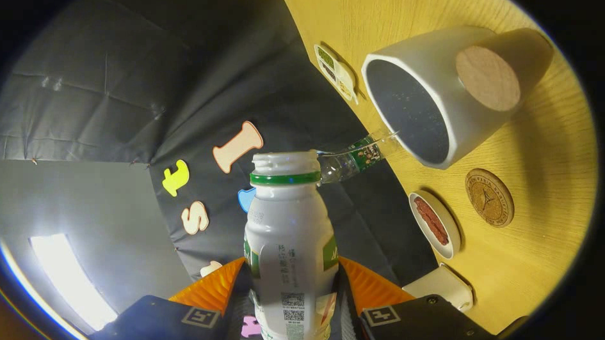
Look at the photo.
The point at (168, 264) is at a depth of 41in.
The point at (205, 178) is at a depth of 39in.
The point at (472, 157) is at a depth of 6in.
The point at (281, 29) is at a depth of 28in.
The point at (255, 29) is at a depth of 28in.
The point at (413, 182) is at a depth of 17in.
